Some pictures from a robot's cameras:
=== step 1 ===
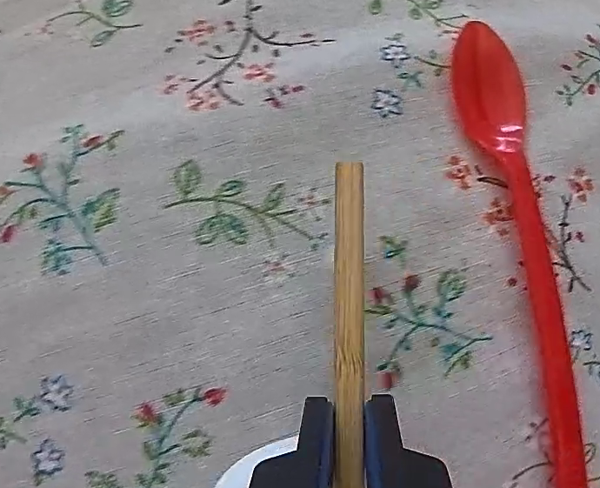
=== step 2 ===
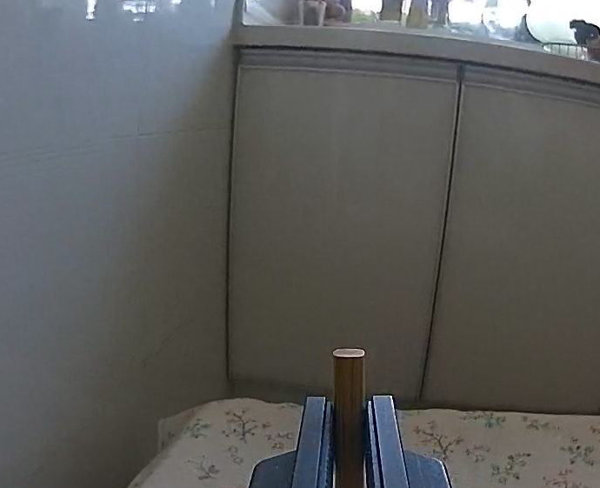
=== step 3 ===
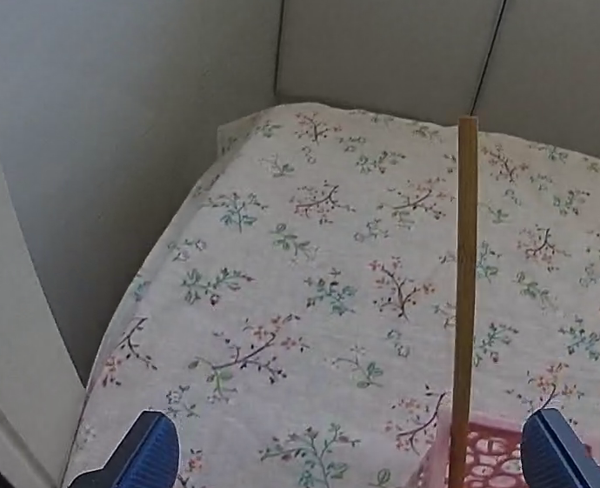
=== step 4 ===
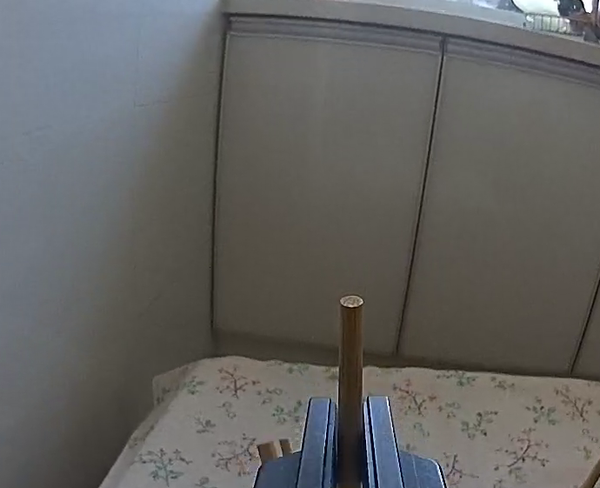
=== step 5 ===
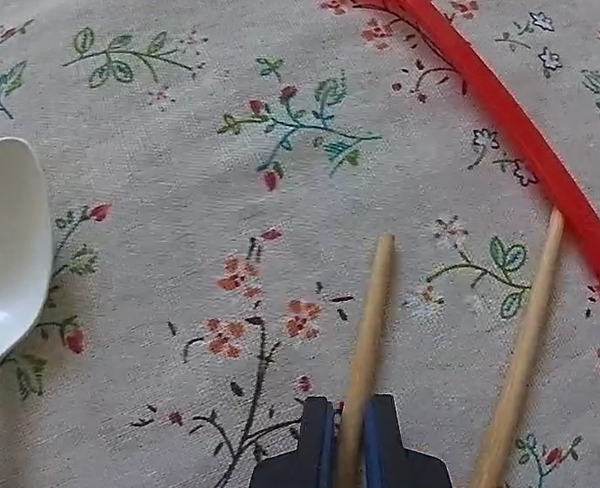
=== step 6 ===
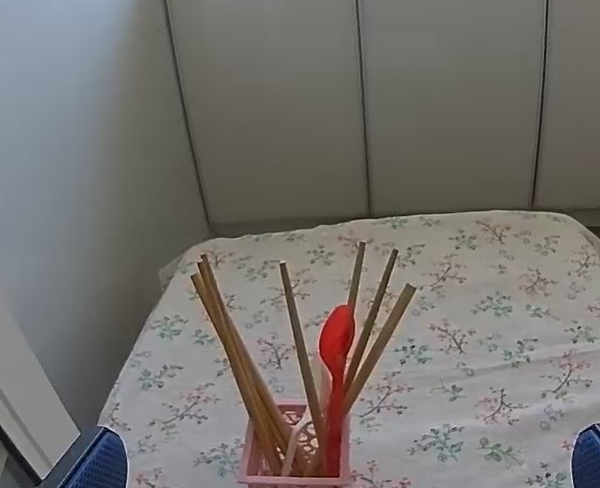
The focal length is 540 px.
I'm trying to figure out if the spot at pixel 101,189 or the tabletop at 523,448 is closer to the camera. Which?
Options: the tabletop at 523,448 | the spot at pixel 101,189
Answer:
the tabletop at 523,448
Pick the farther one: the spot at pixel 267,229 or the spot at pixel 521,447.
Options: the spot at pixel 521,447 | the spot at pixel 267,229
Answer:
the spot at pixel 267,229
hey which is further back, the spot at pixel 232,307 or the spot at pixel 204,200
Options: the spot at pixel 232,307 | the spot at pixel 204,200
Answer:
the spot at pixel 204,200
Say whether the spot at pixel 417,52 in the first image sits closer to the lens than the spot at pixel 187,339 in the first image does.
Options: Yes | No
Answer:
No
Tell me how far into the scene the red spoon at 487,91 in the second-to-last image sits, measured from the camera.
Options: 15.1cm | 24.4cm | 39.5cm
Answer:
15.1cm
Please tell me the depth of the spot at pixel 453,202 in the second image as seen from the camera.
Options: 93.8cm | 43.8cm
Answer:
93.8cm
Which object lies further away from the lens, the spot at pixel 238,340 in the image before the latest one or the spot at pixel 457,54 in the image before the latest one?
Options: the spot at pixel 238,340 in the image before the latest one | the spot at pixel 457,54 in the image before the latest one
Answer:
the spot at pixel 457,54 in the image before the latest one
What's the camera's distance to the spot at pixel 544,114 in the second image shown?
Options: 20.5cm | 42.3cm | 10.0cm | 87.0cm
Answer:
87.0cm
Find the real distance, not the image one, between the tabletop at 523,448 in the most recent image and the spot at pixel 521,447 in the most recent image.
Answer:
0.3cm.
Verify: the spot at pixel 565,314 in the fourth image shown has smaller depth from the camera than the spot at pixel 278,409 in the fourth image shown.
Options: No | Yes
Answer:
No
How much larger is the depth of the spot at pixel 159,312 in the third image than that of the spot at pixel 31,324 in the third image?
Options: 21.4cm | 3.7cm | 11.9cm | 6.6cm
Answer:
11.9cm
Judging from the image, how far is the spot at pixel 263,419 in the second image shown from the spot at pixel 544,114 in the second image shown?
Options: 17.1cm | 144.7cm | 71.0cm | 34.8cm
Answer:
71.0cm
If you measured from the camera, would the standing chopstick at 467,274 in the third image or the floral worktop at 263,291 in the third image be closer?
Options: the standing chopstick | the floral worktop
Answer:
the standing chopstick
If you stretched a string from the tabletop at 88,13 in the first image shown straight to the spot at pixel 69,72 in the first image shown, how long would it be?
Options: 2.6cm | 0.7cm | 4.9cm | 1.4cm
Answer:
2.6cm
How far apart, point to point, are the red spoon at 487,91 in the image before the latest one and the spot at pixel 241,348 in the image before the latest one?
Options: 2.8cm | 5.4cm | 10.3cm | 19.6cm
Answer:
10.3cm
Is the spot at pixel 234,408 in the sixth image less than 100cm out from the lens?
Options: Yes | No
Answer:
Yes
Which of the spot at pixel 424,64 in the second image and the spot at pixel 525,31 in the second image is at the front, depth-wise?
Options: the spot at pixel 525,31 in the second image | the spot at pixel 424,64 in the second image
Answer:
the spot at pixel 424,64 in the second image
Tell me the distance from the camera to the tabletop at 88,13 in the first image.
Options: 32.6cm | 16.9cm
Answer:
16.9cm
